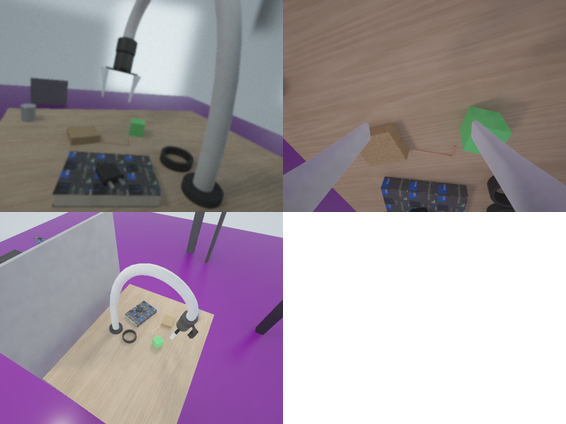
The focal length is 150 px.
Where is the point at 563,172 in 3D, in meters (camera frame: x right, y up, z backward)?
(0.267, -0.128, -0.280)

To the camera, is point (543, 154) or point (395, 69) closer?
point (395, 69)

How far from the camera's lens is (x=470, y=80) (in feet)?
0.687

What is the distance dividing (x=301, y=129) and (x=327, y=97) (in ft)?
0.391

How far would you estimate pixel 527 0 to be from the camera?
0.157 m

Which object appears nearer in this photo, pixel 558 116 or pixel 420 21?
pixel 420 21

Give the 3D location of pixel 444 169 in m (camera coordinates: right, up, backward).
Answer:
(0.044, -0.139, -0.316)

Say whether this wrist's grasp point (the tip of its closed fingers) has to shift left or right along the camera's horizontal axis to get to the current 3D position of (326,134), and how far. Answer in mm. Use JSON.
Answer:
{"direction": "left", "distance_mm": 199}

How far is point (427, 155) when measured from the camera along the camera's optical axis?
0.982 ft

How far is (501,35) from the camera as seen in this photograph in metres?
0.177

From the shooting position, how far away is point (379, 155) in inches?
10.91

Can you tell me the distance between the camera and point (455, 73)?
0.206 m

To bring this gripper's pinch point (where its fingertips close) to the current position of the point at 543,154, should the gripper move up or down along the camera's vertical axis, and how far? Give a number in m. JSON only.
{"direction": "down", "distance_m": 0.066}

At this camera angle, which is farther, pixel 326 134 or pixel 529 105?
pixel 326 134

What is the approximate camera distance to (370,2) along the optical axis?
0.175 meters

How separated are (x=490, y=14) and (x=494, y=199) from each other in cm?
34.4

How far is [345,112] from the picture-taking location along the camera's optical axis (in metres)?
0.266

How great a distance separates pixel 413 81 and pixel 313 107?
0.654 feet

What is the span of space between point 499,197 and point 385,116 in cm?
30.9

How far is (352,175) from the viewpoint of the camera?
368 millimetres

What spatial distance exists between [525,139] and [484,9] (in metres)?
0.217

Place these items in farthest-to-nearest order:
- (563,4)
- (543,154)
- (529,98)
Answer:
(543,154)
(529,98)
(563,4)

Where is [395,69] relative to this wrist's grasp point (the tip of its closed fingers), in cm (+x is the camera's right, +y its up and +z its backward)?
(-3.8, 7.6, -7.9)

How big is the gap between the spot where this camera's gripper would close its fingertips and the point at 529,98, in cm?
17.9

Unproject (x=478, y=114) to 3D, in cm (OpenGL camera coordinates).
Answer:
(7.8, -1.3, -21.2)

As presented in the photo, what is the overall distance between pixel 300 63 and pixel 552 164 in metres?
0.470

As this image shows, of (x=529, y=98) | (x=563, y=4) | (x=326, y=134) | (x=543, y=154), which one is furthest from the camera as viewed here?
(x=326, y=134)
